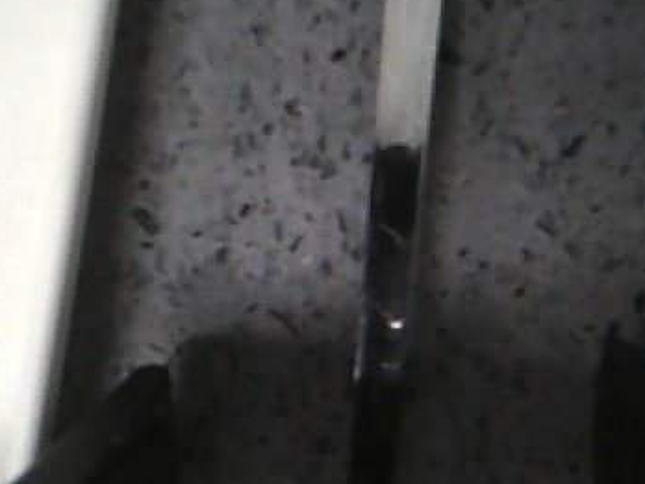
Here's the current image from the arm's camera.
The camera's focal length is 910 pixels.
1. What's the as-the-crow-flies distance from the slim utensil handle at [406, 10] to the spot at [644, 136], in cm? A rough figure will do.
I'd say 4 cm.
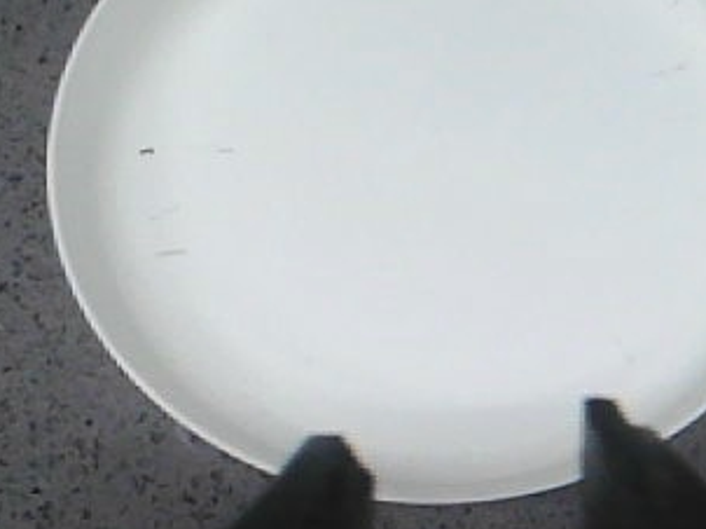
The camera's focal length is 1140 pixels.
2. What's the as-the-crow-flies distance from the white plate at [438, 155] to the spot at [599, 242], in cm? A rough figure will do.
I'd say 5 cm.
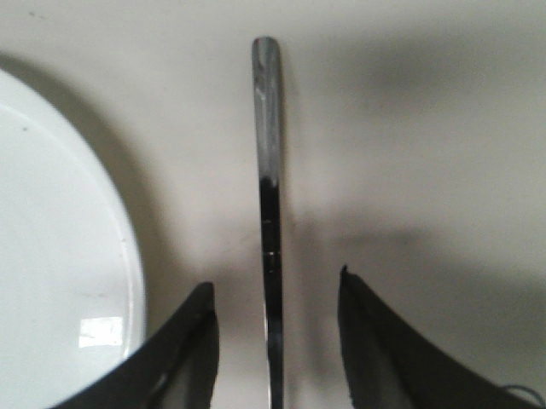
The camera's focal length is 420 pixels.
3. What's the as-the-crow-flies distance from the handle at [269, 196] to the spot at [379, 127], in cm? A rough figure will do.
I'd say 5 cm.
